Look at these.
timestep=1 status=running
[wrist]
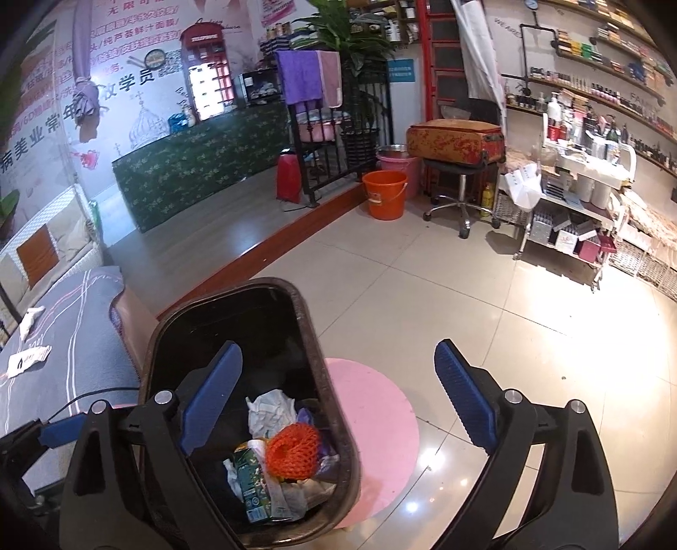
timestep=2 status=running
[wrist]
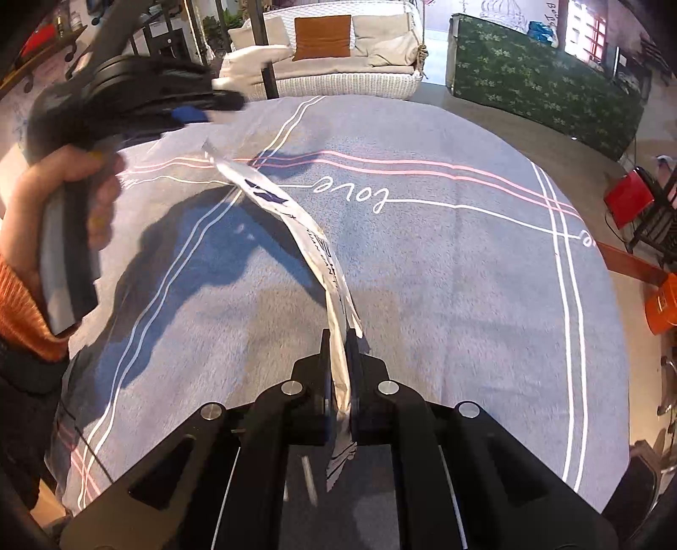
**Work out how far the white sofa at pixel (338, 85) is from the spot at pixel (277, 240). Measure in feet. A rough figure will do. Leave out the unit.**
4

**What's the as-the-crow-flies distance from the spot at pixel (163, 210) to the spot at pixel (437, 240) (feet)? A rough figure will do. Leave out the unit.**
1

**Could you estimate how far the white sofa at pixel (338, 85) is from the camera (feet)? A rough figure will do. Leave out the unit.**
3

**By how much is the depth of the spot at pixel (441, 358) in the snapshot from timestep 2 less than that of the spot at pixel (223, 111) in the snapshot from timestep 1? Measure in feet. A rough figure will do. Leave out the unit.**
7

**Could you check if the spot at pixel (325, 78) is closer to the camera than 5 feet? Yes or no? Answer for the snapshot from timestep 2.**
yes

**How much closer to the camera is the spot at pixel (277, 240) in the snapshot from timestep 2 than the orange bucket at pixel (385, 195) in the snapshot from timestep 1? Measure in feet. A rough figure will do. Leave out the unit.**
4

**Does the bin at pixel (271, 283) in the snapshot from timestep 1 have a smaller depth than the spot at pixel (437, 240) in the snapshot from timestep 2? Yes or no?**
no

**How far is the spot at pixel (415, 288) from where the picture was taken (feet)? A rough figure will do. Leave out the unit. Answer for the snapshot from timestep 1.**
4

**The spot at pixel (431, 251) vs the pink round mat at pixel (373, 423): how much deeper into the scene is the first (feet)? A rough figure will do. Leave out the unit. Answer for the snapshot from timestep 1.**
3

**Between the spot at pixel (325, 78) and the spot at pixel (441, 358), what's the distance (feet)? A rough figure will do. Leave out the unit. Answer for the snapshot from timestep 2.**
4

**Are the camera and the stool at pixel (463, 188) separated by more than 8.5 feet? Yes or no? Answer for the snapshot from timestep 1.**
no

